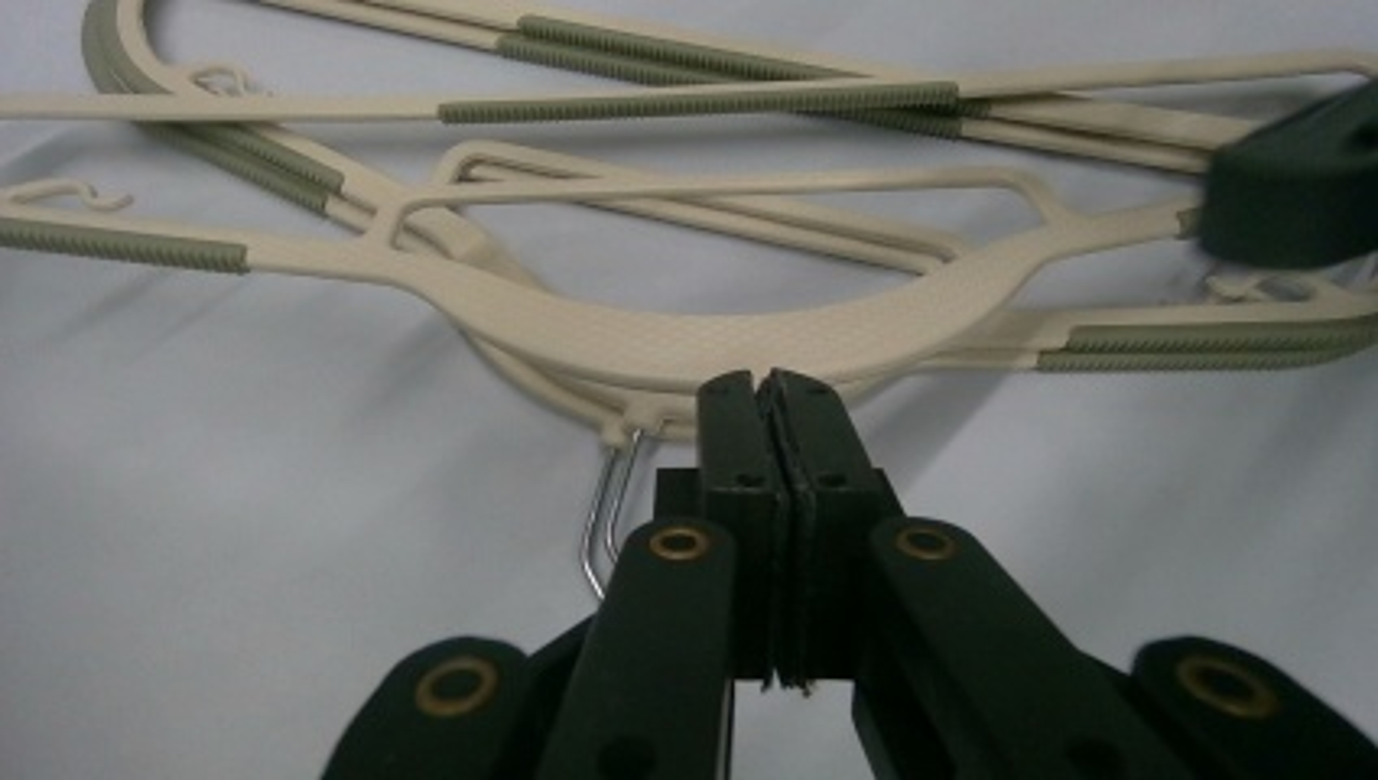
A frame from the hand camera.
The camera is 17 cm above the tabletop.
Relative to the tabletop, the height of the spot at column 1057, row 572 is 0 cm.
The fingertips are 6 cm off the tabletop.
